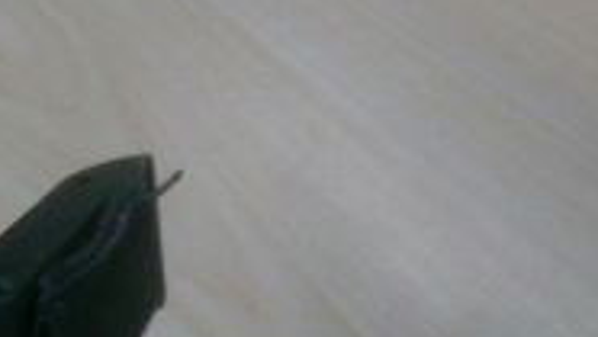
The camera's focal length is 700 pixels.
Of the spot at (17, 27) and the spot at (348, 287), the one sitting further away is the spot at (17, 27).
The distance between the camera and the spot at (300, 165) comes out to 166 mm.
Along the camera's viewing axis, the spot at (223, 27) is 194 mm out.
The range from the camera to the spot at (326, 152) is 166 mm.
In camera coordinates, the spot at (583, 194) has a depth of 148 mm.
